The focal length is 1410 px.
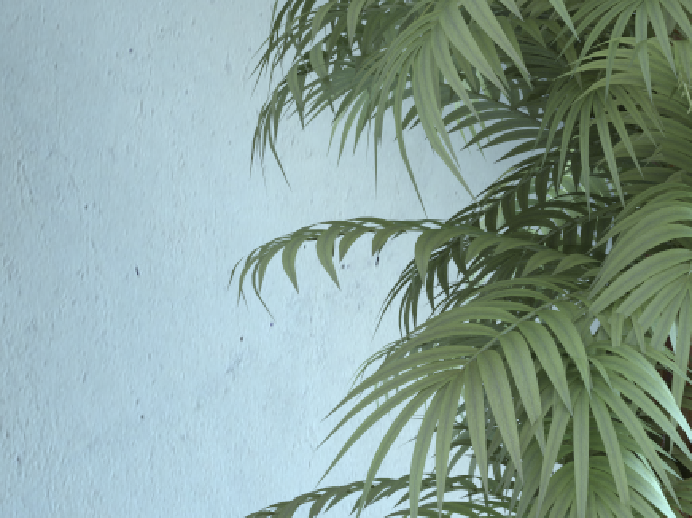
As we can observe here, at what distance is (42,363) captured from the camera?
2078mm

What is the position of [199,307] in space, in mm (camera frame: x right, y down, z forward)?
(-232, 77, 2235)

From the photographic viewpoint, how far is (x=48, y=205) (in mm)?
2099

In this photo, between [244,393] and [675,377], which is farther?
[244,393]

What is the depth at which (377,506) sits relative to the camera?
2.41 meters

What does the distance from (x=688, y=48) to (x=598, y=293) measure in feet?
0.64

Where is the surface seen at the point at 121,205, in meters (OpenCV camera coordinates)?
(-0.34, -0.08, 2.17)

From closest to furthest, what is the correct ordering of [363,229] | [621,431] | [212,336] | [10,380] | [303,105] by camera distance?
1. [621,431]
2. [363,229]
3. [303,105]
4. [10,380]
5. [212,336]

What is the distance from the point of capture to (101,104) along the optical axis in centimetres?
216

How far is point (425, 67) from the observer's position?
3.16 feet

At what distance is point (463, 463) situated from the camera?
99.5 inches

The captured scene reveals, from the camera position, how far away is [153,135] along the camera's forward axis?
2.21 meters

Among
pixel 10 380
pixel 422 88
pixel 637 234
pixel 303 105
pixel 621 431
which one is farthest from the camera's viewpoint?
pixel 10 380

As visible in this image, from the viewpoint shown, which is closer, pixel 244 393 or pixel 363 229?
pixel 363 229

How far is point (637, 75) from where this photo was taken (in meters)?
1.16

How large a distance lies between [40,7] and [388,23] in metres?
0.93

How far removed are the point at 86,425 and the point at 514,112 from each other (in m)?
0.96

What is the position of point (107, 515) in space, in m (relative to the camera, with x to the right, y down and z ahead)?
(-0.36, 0.39, 2.12)

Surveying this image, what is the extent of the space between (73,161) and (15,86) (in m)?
0.14

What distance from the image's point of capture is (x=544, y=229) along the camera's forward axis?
1.73 metres

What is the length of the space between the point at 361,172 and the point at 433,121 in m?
1.49

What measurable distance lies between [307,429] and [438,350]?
1352mm

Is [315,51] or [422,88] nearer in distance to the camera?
[422,88]
